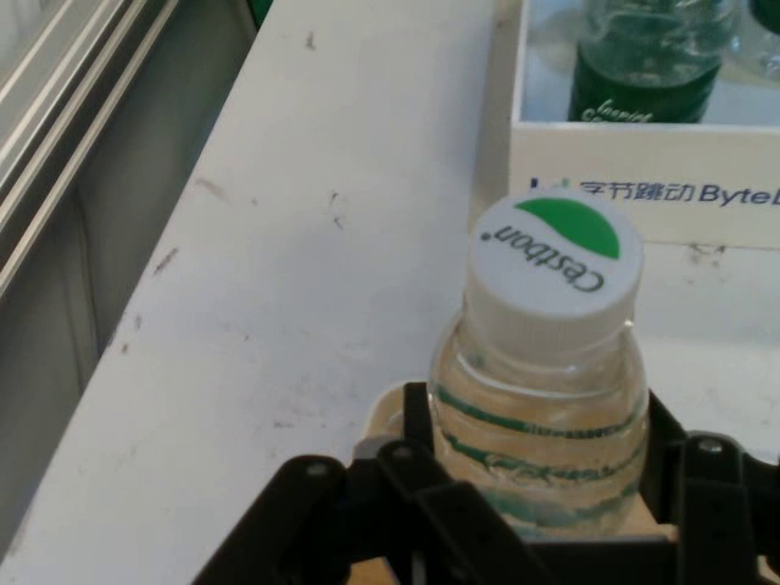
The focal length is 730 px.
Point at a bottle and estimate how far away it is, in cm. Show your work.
Position in the image: (648, 54)
Opposite edges: (577, 61), (720, 61)
Apparent size = 720 − 577 = 143 px
Real size ≈ 5.7 cm
Distance from the camera = focal length × real size ÷ apparent size = 730 × 5.7 ÷ 143 = 29.1 cm
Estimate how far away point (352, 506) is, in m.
0.127
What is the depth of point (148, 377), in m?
0.379
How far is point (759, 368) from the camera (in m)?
0.336
